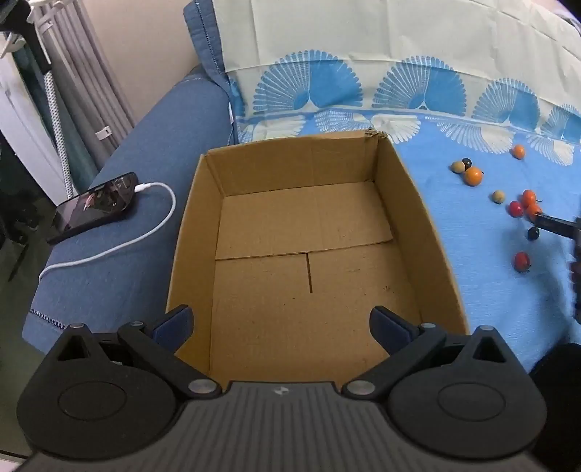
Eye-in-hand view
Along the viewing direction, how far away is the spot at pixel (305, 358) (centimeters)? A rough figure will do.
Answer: It's roughly 32 cm from the lens.
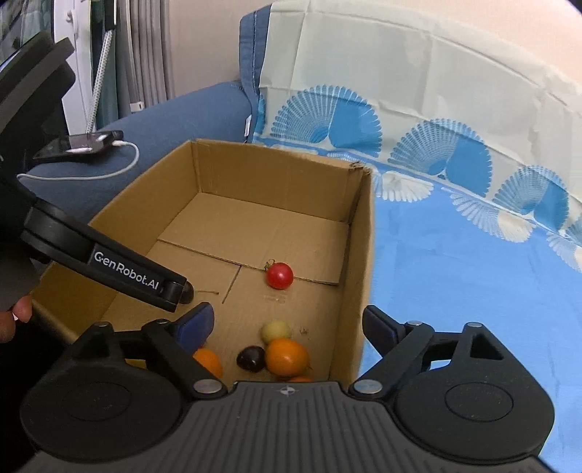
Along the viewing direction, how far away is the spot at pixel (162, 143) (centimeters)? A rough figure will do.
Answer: It's roughly 39 cm from the lens.
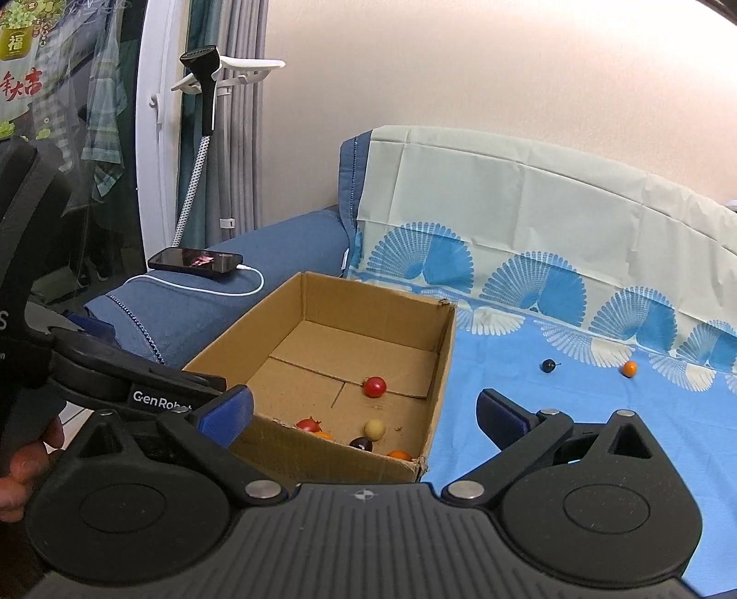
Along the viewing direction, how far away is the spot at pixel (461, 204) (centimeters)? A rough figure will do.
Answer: It's roughly 78 cm from the lens.
